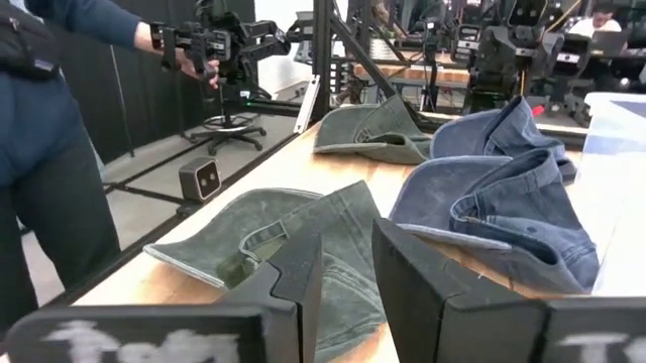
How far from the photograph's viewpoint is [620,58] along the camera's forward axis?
376.7 centimetres

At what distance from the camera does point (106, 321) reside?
0.04 meters

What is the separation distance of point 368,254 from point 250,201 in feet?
0.50

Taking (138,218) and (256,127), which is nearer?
(138,218)

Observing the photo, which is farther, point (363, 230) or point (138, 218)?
point (138, 218)

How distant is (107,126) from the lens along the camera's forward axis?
2.62m

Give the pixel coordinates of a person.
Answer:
(40,151)

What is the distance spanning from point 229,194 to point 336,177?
167mm

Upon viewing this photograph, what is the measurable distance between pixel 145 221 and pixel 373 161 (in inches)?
72.53

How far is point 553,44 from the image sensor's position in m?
0.48

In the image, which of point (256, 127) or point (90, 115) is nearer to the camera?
point (90, 115)

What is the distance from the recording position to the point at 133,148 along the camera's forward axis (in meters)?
2.88

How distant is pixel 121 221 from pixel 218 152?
1.17m

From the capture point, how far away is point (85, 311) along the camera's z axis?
0.114 feet

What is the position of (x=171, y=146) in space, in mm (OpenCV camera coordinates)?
(-1433, -322, 3123)

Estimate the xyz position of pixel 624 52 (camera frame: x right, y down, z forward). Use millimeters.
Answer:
(3468, -1460, 3727)

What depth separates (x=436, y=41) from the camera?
175.6 cm

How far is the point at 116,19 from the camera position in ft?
2.22
